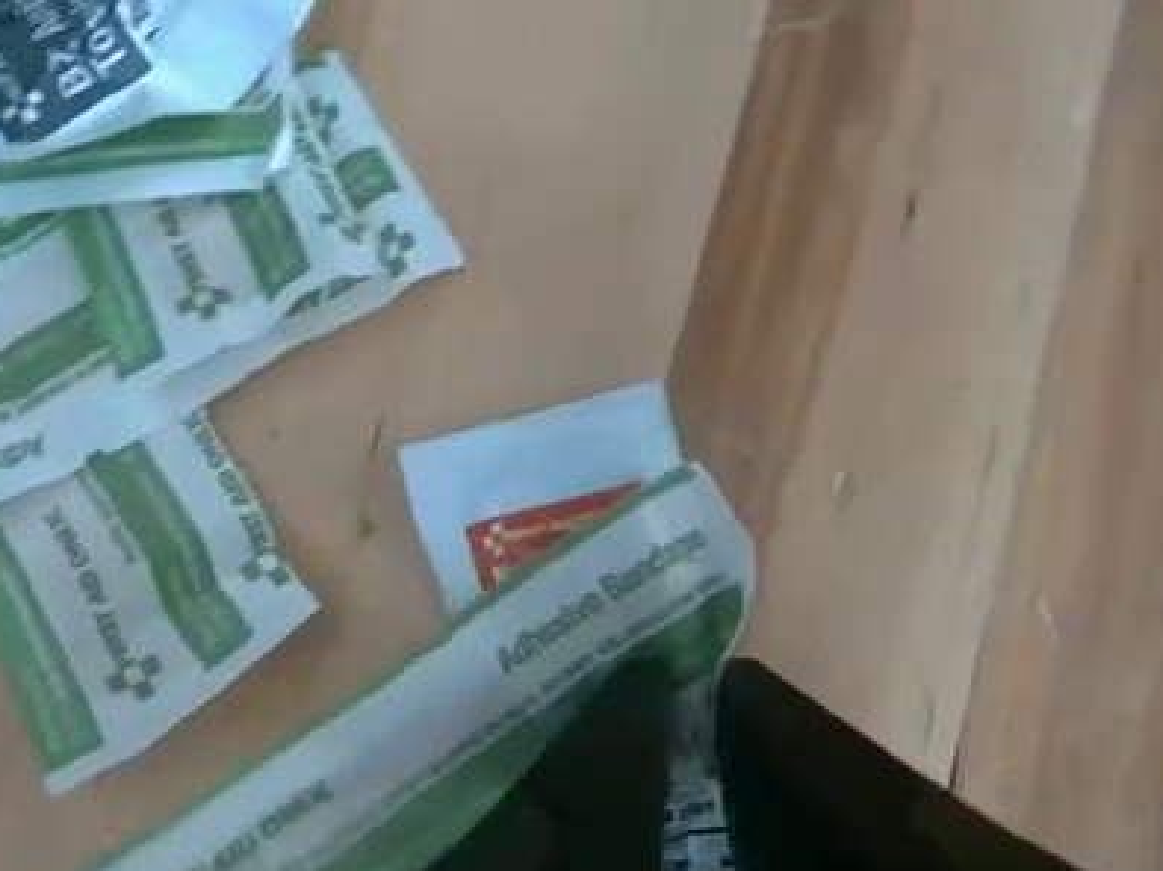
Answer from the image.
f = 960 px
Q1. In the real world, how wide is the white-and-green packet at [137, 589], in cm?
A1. Approximately 3.1 cm.

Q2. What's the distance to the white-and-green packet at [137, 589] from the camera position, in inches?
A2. It's about 3.9 in away.

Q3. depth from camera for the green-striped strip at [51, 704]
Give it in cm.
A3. Looks like 9.8 cm.

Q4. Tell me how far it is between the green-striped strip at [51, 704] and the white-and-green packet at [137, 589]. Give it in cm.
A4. ~1.5 cm

